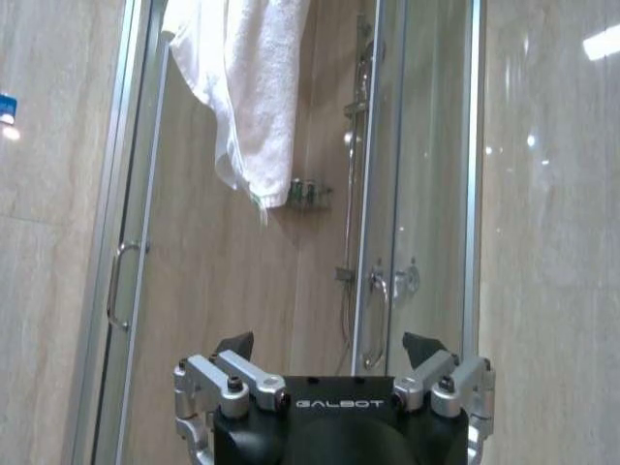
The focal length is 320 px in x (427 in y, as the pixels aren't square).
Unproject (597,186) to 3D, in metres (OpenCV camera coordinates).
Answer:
(0.642, -0.085, 0.703)

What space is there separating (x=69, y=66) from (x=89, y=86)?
0.064m

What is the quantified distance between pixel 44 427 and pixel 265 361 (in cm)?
75.2

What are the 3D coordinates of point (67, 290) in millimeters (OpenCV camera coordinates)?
(-761, 124, 976)

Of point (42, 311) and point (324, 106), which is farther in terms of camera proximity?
point (324, 106)

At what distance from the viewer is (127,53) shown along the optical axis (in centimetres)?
107.3

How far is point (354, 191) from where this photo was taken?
128.8cm

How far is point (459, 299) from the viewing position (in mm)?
899

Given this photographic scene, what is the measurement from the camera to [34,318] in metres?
0.928

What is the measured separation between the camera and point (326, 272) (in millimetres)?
1361

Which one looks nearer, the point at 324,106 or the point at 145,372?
the point at 145,372

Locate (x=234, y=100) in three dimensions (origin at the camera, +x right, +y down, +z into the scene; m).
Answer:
(-0.118, -0.159, 0.485)

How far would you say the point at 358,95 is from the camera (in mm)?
1334

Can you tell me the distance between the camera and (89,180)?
1.021m

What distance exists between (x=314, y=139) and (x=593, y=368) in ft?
3.940

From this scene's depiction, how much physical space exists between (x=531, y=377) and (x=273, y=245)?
101.7 cm

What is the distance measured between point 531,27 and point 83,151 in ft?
4.430

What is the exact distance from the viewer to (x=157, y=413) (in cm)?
112.6

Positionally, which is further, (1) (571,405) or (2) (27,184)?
(2) (27,184)

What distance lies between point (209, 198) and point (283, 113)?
817mm

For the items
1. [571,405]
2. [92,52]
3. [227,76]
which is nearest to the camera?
[227,76]

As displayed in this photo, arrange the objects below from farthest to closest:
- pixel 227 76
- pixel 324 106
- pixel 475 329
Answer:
pixel 324 106
pixel 475 329
pixel 227 76

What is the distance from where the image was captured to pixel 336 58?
1.489 m
